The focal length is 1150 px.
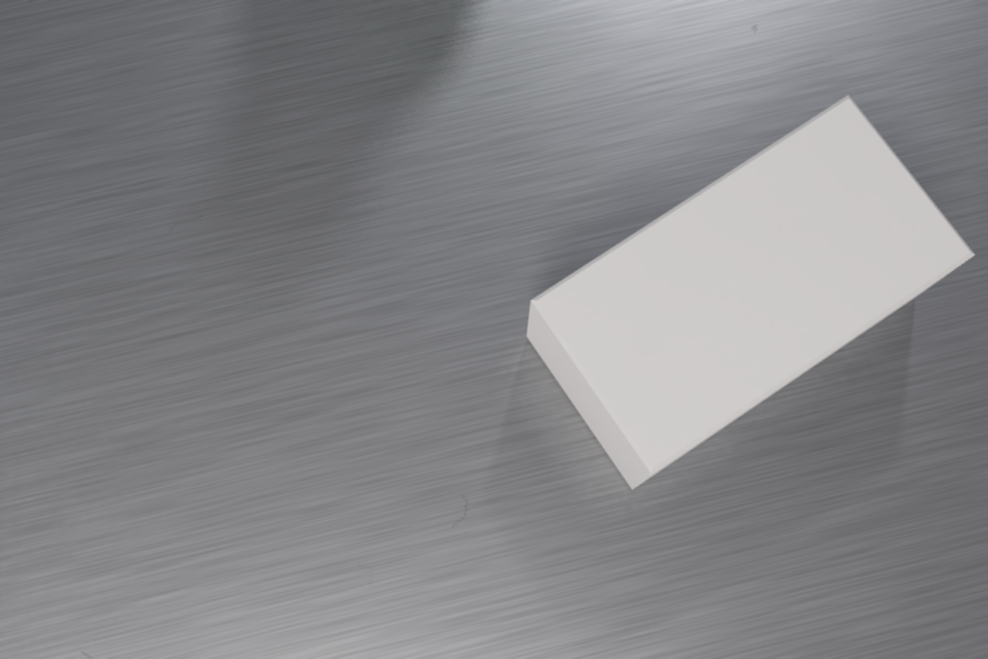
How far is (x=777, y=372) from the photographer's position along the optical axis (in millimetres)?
210

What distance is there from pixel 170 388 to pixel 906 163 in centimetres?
16.7

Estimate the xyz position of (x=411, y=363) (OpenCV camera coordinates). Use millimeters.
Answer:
(-18, 7, 243)

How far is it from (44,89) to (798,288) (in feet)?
0.56

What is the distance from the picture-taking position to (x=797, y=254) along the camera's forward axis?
21.5cm

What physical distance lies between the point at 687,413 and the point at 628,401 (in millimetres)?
11

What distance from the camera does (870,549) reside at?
0.769ft

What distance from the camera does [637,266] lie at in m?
0.21

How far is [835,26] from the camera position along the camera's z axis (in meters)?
0.26

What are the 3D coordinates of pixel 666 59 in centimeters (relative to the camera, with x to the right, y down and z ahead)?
(3.9, -6.1, 25.9)

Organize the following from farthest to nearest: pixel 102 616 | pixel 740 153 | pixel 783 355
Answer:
1. pixel 740 153
2. pixel 102 616
3. pixel 783 355

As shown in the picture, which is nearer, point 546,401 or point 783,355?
point 783,355

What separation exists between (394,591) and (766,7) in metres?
0.15

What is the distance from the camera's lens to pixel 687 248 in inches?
8.48

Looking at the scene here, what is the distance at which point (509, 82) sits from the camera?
0.26 metres

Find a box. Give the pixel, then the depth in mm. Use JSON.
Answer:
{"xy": [741, 289], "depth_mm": 213}

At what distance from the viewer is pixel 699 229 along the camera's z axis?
21.6 centimetres

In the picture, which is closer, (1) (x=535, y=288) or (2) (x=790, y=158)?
(2) (x=790, y=158)
